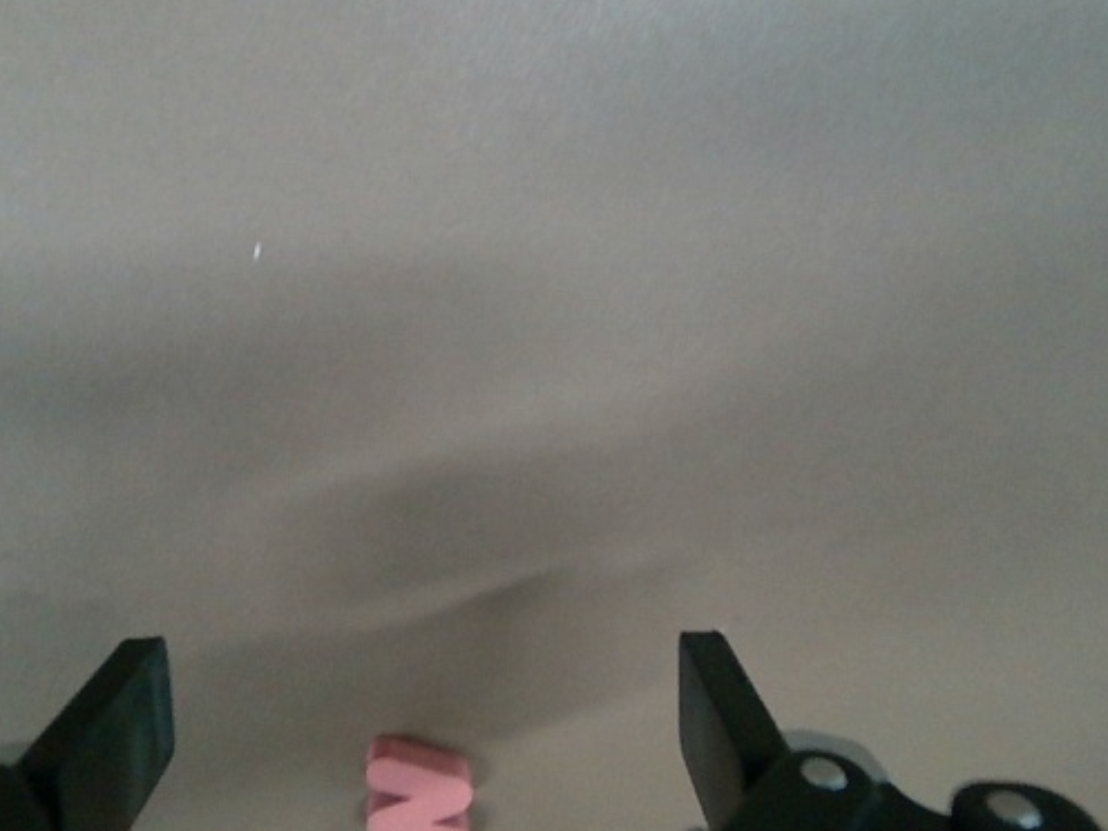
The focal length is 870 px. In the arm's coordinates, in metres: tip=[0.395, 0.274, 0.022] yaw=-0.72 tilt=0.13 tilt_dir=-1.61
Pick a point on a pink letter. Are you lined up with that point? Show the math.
Pink letter: pixel (421, 803)
Going straight down, the gripper lands at: (422, 573)
Gap right in the image ~ -0.001 m
Gap up in the image ~ -0.053 m
Image right, in the arm's axes = (cos(yaw), sin(yaw)) = (cos(-0.72), sin(-0.72)) = (0.752, -0.659)
Image up, in the arm's axes = (-sin(yaw), cos(yaw)) = (0.659, 0.752)
Move = gap right * image right + gap up * image up = -0.001 * (0.752, -0.659) + (-0.053) * (0.659, 0.752) = (-0.036, -0.039) m
New position = tip + move = (0.395, 0.274) + (-0.036, -0.039) = (0.359, 0.235) m
Distance to move = sqrt((-0.036)**2 + (-0.039)**2) = 0.053 m
Lined up (within 0.02 m)? 0.053 >= 0.02, so no
